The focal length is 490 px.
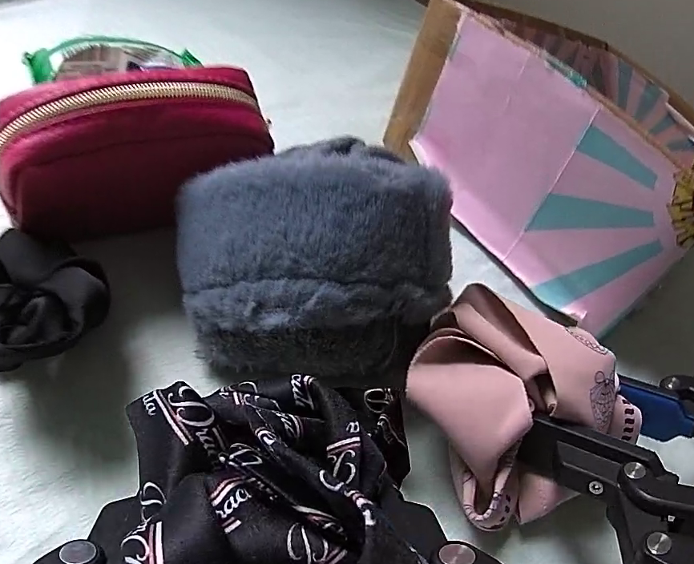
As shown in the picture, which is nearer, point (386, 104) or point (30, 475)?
point (30, 475)

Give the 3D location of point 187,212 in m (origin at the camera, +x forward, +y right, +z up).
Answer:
(0.145, -0.048, 0.022)

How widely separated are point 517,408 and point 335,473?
0.194ft

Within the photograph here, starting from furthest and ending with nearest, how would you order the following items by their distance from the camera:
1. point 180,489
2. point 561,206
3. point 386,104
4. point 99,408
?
point 386,104 > point 561,206 > point 99,408 > point 180,489

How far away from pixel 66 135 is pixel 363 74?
27.5 centimetres

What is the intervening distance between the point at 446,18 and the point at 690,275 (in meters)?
0.267

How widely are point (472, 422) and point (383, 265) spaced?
0.049 metres

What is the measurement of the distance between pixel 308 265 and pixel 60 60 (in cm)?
18.1

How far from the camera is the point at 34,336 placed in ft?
0.343

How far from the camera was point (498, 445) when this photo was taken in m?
0.124

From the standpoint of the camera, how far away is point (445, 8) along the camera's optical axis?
217 mm

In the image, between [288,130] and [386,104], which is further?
[386,104]

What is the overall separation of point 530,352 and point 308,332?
0.065 meters

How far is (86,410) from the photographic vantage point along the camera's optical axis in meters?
0.124

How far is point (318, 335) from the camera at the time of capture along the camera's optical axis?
0.451 ft

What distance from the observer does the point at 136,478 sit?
0.381 ft

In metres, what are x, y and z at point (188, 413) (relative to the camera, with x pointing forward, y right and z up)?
(0.088, -0.030, -0.025)

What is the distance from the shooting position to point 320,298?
0.430ft

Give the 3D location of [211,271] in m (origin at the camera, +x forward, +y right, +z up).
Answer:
(0.137, -0.038, 0.003)

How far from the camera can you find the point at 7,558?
8.6 centimetres

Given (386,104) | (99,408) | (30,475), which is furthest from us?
(386,104)

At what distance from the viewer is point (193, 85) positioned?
0.151m

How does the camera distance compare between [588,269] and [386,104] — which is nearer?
[588,269]
